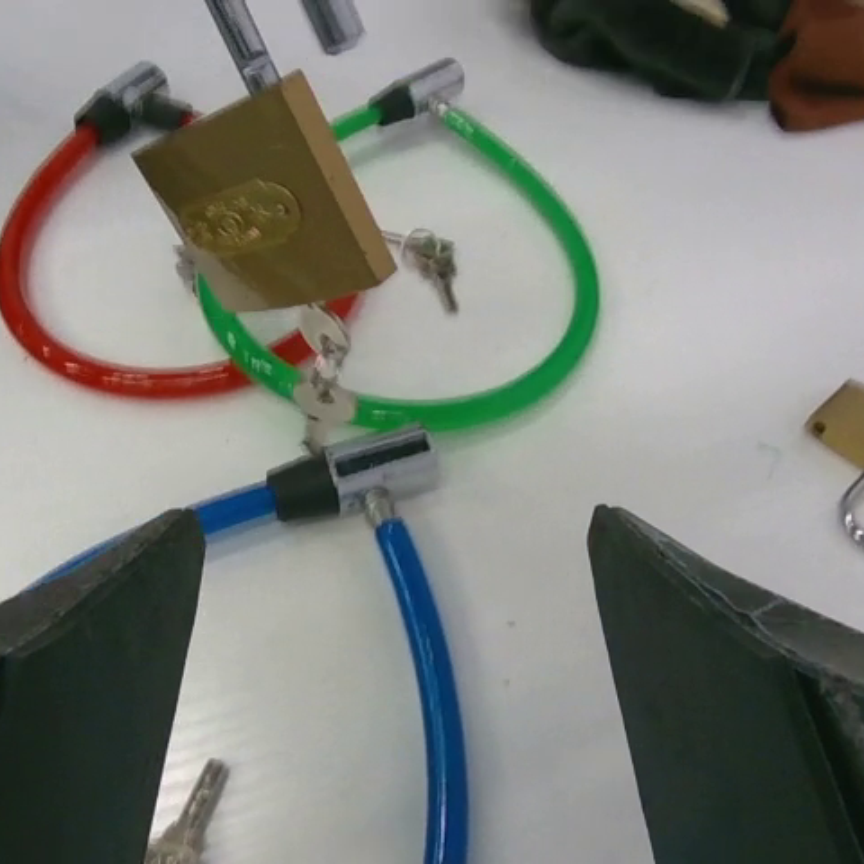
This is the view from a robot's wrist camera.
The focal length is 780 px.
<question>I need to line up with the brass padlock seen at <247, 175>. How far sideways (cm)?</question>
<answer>Left: 3.6 cm</answer>
